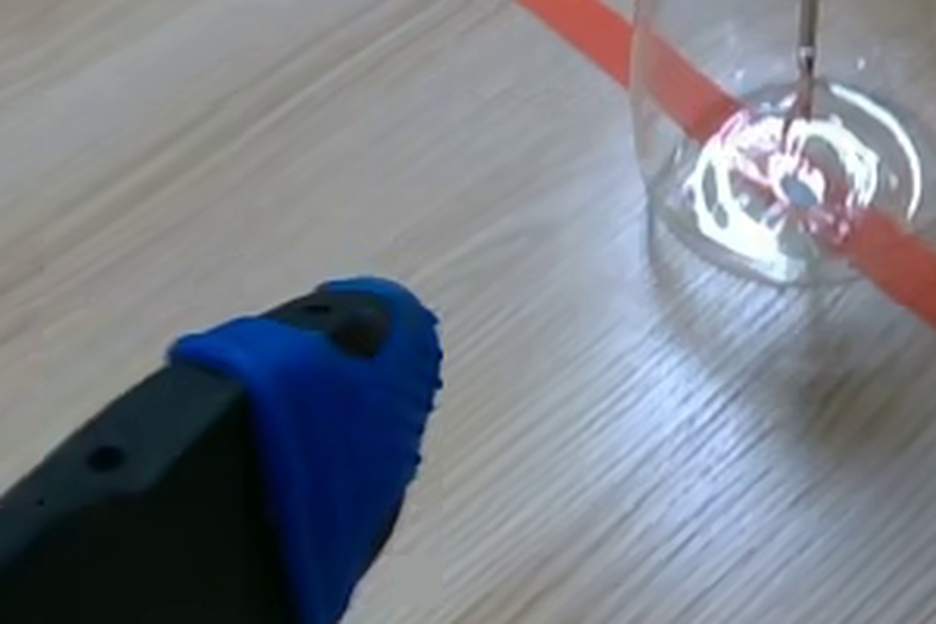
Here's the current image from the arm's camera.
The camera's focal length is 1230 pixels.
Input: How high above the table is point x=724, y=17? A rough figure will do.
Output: approx. 82 mm
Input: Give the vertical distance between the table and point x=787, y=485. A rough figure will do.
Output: approx. 0 mm
